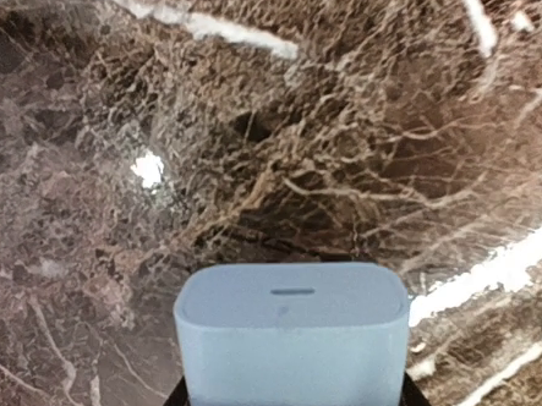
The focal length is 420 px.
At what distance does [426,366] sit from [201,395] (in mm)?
80

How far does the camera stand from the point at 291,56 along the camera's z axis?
10.5 cm

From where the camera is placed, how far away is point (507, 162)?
106 mm

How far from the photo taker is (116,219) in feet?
0.38

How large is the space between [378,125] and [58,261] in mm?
104

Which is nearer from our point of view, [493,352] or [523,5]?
[523,5]

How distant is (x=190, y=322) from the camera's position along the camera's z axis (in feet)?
0.22

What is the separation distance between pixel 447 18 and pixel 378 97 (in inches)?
1.19

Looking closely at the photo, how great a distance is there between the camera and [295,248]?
11.4 centimetres

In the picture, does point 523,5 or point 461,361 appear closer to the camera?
point 523,5

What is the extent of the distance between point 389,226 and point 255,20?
6.7 centimetres

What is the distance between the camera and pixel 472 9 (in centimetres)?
9.9

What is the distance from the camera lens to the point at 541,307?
0.372ft

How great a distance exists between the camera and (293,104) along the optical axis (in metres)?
0.11

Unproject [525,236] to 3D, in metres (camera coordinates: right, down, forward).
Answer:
(0.076, 0.011, 0.110)

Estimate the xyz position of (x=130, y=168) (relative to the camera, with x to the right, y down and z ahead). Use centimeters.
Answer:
(-4.0, -0.9, 11.3)

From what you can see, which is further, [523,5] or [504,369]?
[504,369]

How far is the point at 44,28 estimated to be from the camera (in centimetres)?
10.7

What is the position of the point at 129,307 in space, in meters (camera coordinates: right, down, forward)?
(-0.043, 0.032, 0.122)

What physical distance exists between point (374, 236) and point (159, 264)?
0.06m
